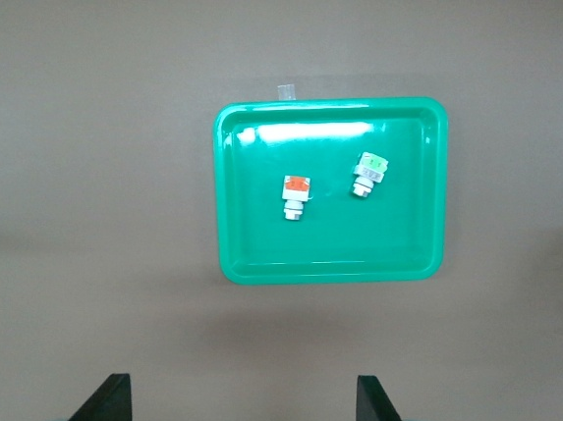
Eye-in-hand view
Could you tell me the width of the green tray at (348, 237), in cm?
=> 33.2 cm
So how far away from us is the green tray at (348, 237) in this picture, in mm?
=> 591 mm
